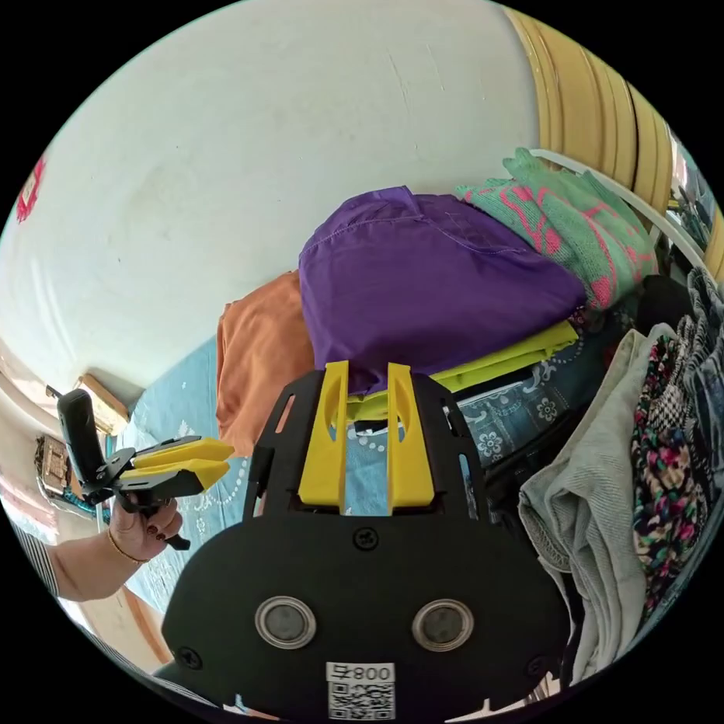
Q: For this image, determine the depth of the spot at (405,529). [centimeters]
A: 4.4 centimeters
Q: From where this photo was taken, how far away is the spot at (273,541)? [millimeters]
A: 41 millimeters
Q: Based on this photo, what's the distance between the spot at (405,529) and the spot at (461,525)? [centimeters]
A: 1.5 centimeters
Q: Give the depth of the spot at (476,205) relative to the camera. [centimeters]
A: 32.9 centimeters
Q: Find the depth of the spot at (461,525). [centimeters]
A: 4.4 centimeters
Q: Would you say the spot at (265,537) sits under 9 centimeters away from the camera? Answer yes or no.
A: yes
